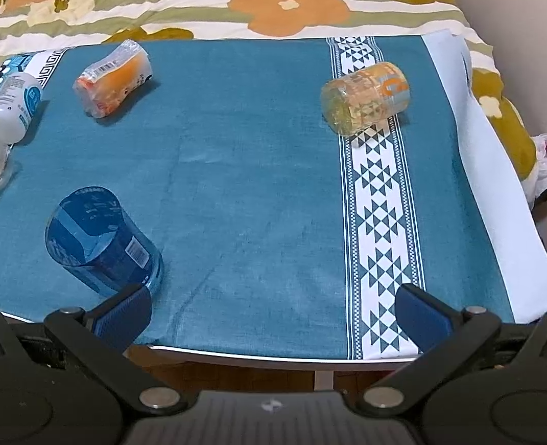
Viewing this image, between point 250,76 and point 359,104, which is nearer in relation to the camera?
point 359,104

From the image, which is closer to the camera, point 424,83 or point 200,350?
point 200,350

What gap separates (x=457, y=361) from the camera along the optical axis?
2.63 inches

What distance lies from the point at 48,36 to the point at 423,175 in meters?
0.963

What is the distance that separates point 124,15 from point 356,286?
0.897m

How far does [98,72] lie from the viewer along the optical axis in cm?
35.5

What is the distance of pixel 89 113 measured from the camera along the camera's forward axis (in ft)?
1.316

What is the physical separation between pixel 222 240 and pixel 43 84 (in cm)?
35.6

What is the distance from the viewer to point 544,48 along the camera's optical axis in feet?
2.169

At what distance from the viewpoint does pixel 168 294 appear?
303 millimetres

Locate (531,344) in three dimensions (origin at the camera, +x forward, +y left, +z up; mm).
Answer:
(67, -56, -28)

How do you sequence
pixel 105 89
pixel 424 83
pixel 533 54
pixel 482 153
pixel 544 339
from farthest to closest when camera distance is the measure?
pixel 533 54 → pixel 424 83 → pixel 105 89 → pixel 482 153 → pixel 544 339

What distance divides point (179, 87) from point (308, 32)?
0.466 meters

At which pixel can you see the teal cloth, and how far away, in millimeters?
(244,169), 365 millimeters

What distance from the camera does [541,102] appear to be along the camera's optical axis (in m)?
0.720

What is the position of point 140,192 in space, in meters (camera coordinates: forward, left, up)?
(0.351, 0.128, 0.028)

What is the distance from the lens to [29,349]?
0.248 feet

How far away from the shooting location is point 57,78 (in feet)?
1.431
